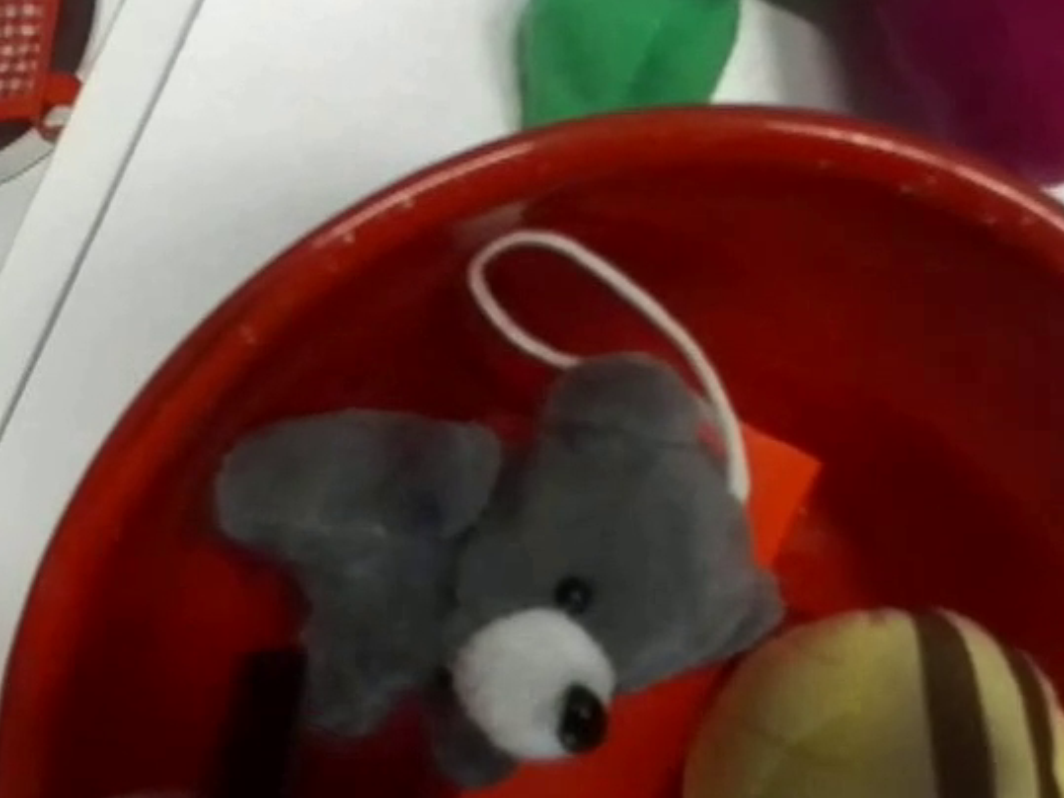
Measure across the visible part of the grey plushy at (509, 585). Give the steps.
Real span ~ 4.1 cm
Edges: (443, 422), (578, 751)
Apparent span = sqrt((578 - 443)**2 + (751 - 422)**2) = 356 px
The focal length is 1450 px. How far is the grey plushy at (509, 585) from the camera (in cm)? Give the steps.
Depth = focal length * real span / apparent span = 1450 * 4.1 / 356 = 16.7 cm
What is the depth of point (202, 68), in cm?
19.5
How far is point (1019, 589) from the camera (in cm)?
19.8
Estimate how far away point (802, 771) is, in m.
0.176
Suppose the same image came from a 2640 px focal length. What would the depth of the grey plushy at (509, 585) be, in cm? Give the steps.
Depth = focal length * real span / apparent span = 2640 * 4.1 / 356 = 30.4 cm
